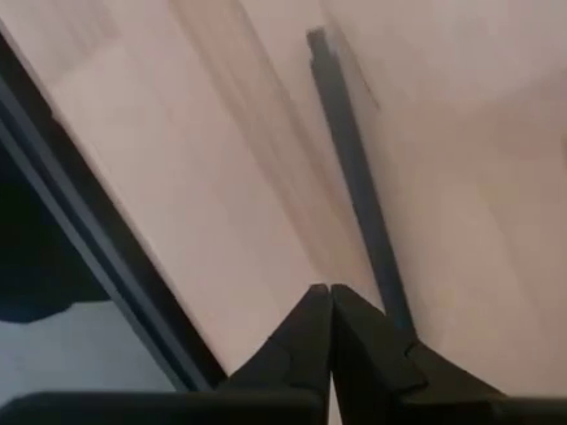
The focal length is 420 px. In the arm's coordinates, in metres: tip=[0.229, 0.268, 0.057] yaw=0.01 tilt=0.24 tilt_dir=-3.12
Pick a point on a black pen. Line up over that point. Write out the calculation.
Black pen: pixel (354, 172)
Spot straight below the gripper: (356, 219)
Offset right in the picture ≈ -0.002 m
Offset up in the picture ≈ 0.018 m
Picture right, in the arm's axes = (cos(yaw), sin(yaw)) = (cos(0.01), sin(0.01)) = (1.000, 0.010)
Picture up, in the arm's axes = (-sin(yaw), cos(yaw)) = (-0.010, 1.000)
Move = offset right × picture right + offset up × picture up = -0.002 × (1.000, 0.010) + 0.018 × (-0.010, 1.000) = (-0.002, 0.018) m
Goal = tip + move = (0.229, 0.268) + (-0.002, 0.018) = (0.227, 0.286) m
Distance to move = √((-0.002)² + 0.018²) = 0.018 m
Lined up already (within 0.02 m)? 0.018 < 0.02, so yes
